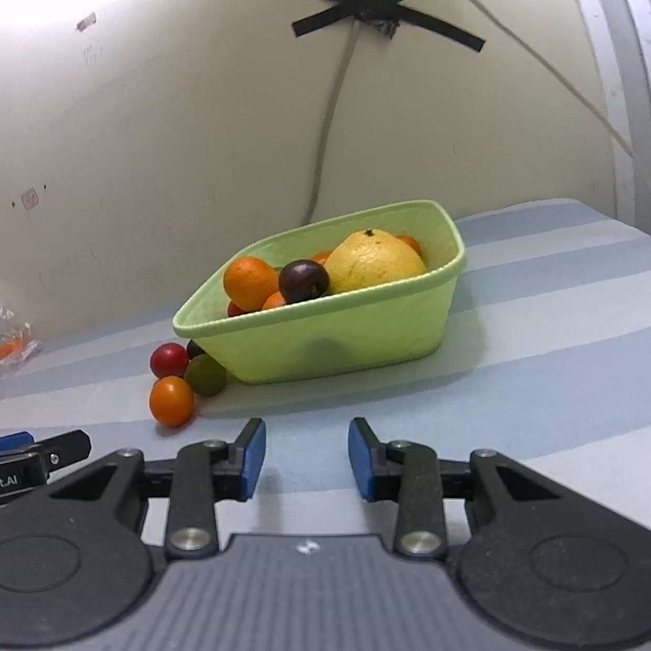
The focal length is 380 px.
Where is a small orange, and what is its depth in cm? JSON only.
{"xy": [249, 279], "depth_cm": 23.9}
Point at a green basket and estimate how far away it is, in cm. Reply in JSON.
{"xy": [385, 324], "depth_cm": 18.6}
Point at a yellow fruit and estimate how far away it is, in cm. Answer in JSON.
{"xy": [371, 258], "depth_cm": 20.9}
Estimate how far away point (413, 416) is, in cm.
16.9
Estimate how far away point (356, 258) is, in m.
0.214
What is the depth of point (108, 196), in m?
0.434
